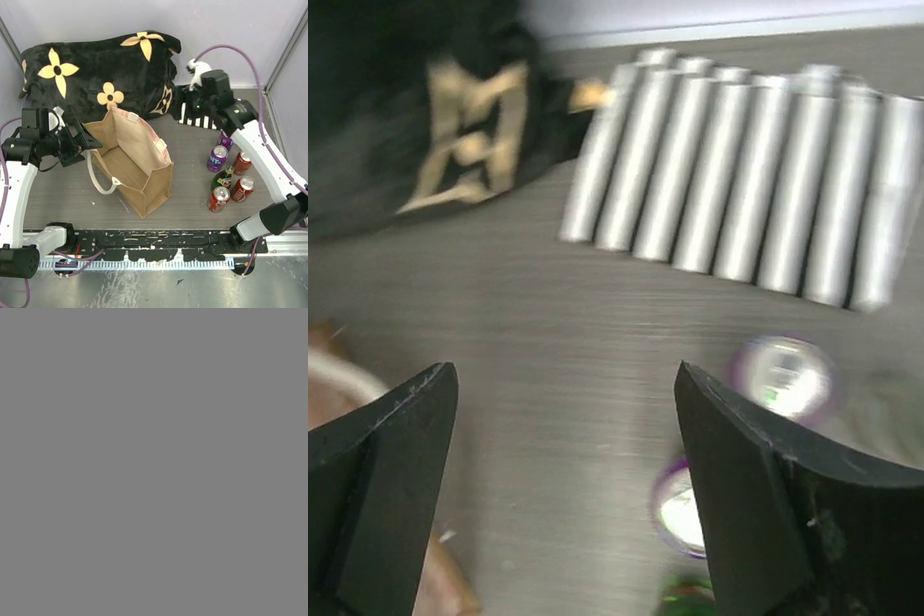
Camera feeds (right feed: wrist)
Tell which is farther away: the purple cans at (x=784, y=375) or point (x=460, y=454).
1) the purple cans at (x=784, y=375) 2) point (x=460, y=454)
2)

what's the real distance point (x=594, y=454) to the purple cans at (x=784, y=375)
1) 13.3 cm 2) 19.6 cm
2)

Estimate how far from the lens point (x=751, y=232) is.
1) 87.7 cm 2) 46.5 cm
2)

Camera-to-point (x=666, y=597) range?
1) 78.5 cm 2) 41.5 cm
2)

